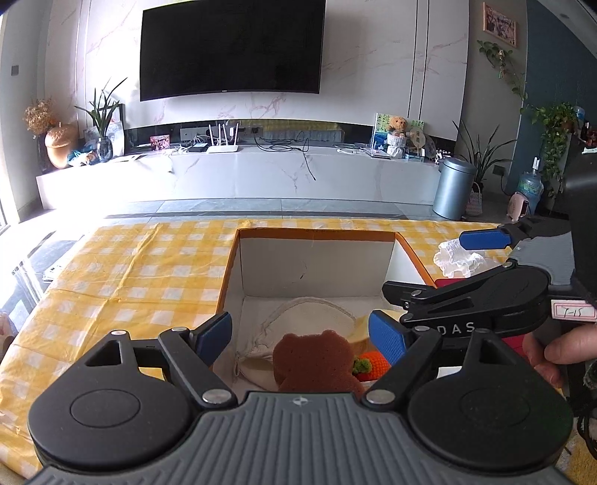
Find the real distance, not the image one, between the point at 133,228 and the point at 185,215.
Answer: About 1.01 m, straight-line.
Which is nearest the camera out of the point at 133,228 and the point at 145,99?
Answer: It looks like the point at 133,228 is nearer.
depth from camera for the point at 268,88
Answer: 1.52 m, roughly.
